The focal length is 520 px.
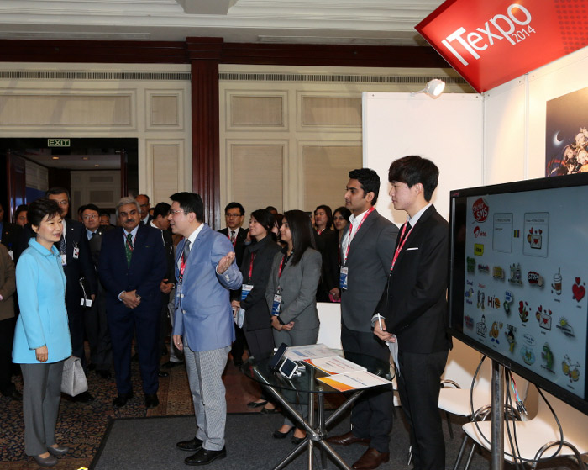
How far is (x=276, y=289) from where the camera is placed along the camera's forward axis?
11.3ft

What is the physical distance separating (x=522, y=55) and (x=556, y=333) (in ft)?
8.63

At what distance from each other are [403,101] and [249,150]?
349 cm

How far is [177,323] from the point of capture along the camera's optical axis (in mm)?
3148

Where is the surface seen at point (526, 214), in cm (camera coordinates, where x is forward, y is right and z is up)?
(144, 64, 6)

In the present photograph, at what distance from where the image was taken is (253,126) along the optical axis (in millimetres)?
7062

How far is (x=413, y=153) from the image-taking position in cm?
393

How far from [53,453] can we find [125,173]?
4.50 metres

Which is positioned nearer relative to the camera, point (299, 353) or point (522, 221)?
point (522, 221)

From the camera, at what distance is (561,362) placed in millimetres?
1259

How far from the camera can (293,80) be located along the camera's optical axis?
7051 millimetres

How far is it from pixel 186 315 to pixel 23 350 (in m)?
0.90

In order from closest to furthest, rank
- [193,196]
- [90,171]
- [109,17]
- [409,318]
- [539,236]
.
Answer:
[539,236]
[409,318]
[193,196]
[109,17]
[90,171]

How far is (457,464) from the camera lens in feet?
8.64

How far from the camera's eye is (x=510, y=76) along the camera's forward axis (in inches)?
141

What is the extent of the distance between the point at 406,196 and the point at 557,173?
1282 millimetres

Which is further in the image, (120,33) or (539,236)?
(120,33)

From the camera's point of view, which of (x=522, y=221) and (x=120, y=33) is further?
(x=120, y=33)

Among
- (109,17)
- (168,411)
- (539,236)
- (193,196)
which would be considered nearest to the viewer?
(539,236)

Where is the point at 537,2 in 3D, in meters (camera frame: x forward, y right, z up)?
(3.04, 1.41, 1.34)

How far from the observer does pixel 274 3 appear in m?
6.11

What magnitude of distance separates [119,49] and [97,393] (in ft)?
14.6

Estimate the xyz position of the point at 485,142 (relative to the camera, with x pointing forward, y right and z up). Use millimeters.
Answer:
(3949, 1445, 695)
